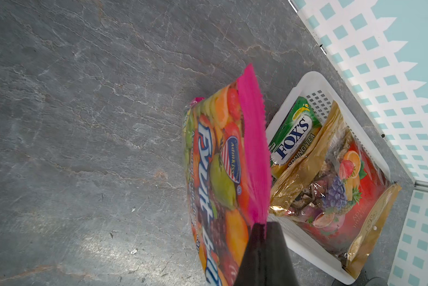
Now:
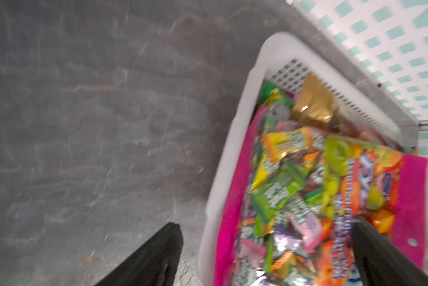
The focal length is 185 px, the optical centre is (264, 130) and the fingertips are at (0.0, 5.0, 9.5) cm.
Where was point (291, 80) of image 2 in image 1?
[315, 104]
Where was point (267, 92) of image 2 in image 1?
[301, 104]
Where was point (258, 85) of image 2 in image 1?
[295, 98]
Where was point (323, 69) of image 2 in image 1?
[340, 106]
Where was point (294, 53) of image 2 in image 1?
[321, 86]
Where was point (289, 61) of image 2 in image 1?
[316, 91]
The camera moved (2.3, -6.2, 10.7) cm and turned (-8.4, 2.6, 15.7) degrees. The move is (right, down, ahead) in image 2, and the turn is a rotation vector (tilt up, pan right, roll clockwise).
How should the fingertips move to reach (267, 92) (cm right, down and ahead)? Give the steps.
In image 1: (301, 104)
Lens distortion: small
With the camera's turn undone = (301, 104) rotated by (8.4, -2.6, -15.7) degrees = (281, 68)
Shift in y = 68 - 92 = -24 px
Pixels from centre = 68 - 130 = -62 px
Depth = (focal length × move down - pixels from centre × move ahead) / shift = (185 × (-6.2) - (-62) × 10.7) / (-24) = (-1147 - (-663.4)) / (-24) = -483.6 / (-24) = 20.2 cm
Right of the camera ≈ 0.4 cm
Down from the camera ≈ -3.8 cm
Offset = (right, down, depth) - fingertips = (0.4, -3.8, 20.2) - (0.0, 5.0, 9.5) = (0.4, -8.8, 10.7) cm
Would closing now pinch that exact spot? no
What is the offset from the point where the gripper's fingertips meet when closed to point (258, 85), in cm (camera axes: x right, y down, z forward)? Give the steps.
In image 1: (295, 98)
Lens distortion: small
With the camera's turn undone = (295, 98) rotated by (8.4, -2.6, -15.7) degrees = (274, 63)
Shift in y = 63 - 85 = -22 px
Pixels from centre = 63 - 130 = -67 px
Depth = (focal length × move down - pixels from centre × move ahead) / shift = (185 × (-6.2) - (-67) × 10.7) / (-22) = (-1147 - (-716.9)) / (-22) = -430.1 / (-22) = 19.6 cm
Right of the camera ≈ -0.7 cm
Down from the camera ≈ -4.4 cm
Offset = (right, down, depth) - fingertips = (-0.7, -4.4, 19.6) - (0.0, 5.0, 9.5) = (-0.7, -9.4, 10.1) cm
Would closing now pinch that exact spot? no
